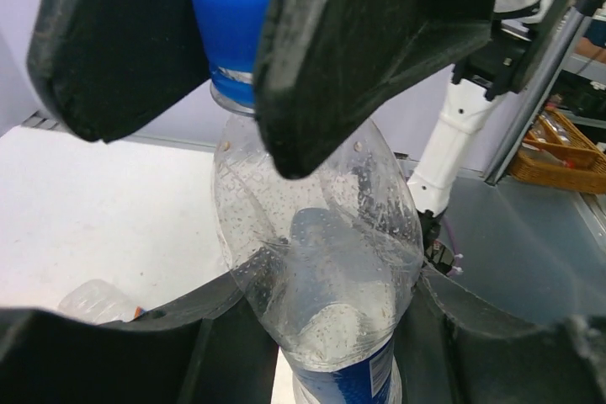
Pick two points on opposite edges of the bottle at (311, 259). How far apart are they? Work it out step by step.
Real size ≈ 5.4 cm
Edge pixels: (225, 259), (422, 259)
Apparent size = 422 - 225 = 197 px
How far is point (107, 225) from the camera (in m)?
0.598
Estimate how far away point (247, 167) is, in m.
0.080
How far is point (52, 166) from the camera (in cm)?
66.5
